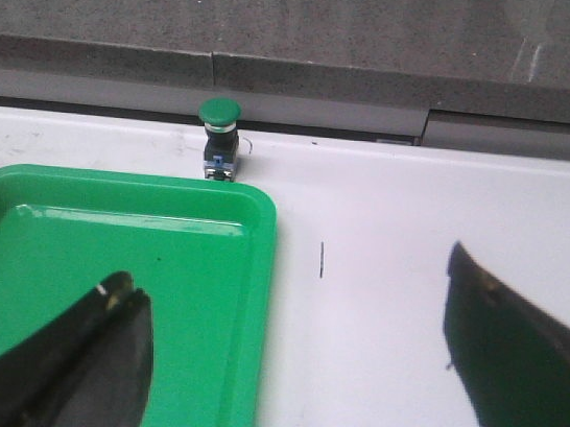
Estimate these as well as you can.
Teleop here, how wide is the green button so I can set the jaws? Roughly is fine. The green button is roughly 4 cm across.
